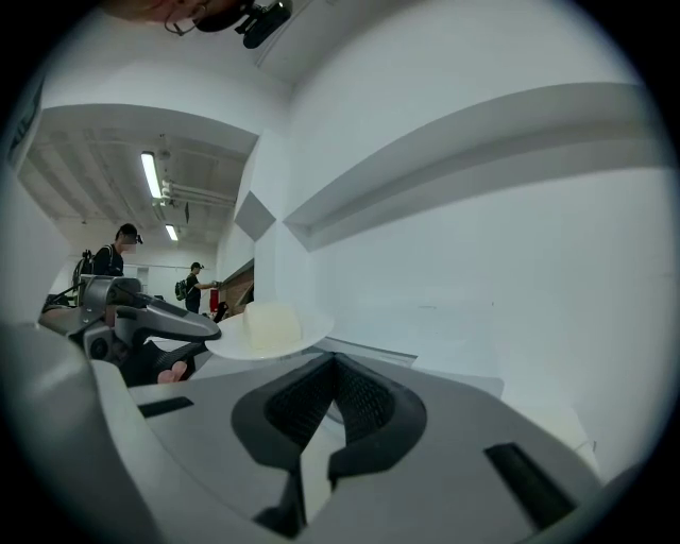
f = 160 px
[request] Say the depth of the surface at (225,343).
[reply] Roughly 13.5 cm
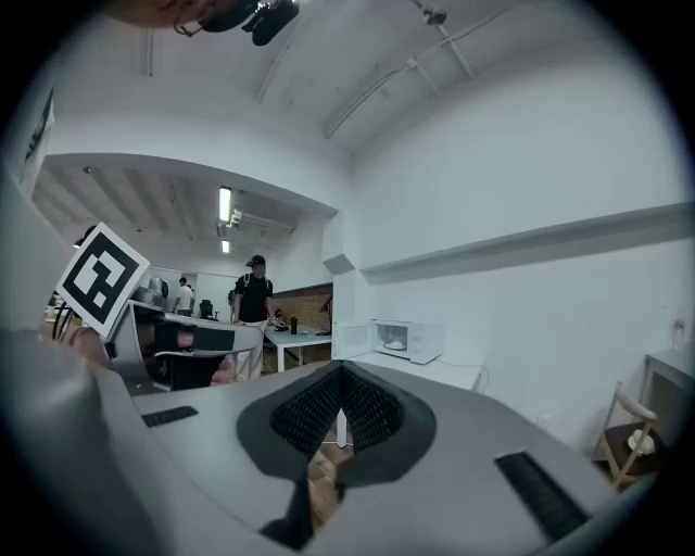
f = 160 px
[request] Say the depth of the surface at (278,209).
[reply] Roughly 330.4 cm
